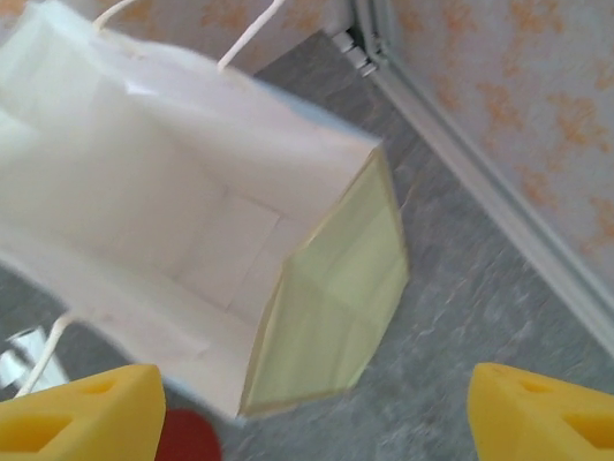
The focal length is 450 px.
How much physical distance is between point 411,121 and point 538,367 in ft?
0.83

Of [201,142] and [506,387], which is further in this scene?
[201,142]

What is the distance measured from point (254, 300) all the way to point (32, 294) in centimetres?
25.9

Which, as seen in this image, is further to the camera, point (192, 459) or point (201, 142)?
point (192, 459)

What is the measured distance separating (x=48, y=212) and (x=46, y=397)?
255 mm

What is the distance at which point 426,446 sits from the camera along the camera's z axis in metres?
0.37

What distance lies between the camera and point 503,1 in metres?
0.31

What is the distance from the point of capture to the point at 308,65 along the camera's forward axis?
504mm

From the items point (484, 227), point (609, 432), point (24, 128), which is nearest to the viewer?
point (609, 432)

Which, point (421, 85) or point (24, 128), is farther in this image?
point (421, 85)

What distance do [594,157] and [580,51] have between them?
0.09 meters

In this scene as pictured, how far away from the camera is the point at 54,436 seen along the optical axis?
7.1cm

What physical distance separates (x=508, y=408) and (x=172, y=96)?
243mm

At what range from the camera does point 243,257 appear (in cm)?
45.2

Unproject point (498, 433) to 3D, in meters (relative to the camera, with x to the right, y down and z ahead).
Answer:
(0.034, 0.037, 0.081)

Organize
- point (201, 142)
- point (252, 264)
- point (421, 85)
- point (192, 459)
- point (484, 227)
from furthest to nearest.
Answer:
point (421, 85)
point (252, 264)
point (484, 227)
point (192, 459)
point (201, 142)

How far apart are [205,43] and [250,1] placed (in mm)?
61

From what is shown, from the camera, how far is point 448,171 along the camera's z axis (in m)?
0.43

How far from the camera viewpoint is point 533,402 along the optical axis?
72mm

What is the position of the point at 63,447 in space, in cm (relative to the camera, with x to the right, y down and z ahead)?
(-3.3, 2.9, 6.2)

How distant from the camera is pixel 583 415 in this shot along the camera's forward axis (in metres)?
0.07

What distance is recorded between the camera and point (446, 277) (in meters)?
0.40

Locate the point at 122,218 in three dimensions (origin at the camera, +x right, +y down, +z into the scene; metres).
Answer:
(-0.150, -0.010, 0.367)
